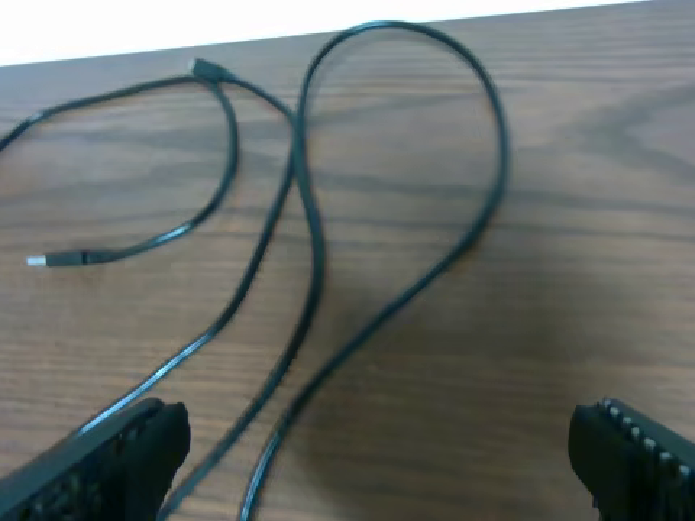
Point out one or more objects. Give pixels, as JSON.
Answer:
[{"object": "black cable", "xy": [503, 161]}]

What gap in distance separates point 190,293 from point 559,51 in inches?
9.35

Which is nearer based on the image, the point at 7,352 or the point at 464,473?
the point at 464,473

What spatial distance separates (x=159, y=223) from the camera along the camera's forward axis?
0.866 feet

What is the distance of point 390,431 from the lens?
0.181 m

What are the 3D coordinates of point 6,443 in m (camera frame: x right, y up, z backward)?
(-0.153, -0.082, -0.222)

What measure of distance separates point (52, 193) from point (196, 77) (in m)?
0.114

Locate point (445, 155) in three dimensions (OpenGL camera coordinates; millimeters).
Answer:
(51, 54, -239)

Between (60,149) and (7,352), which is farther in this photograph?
(60,149)

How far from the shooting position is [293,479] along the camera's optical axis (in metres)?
0.182

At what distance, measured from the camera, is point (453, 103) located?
255mm

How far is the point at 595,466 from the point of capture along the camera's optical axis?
78 millimetres

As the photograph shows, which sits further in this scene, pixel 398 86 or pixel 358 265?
pixel 398 86

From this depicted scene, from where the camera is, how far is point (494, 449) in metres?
0.169

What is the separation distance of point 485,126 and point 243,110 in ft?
0.481

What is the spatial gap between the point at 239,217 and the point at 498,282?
13.7cm

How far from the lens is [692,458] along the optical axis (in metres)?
0.064

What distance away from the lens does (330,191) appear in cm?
24.6
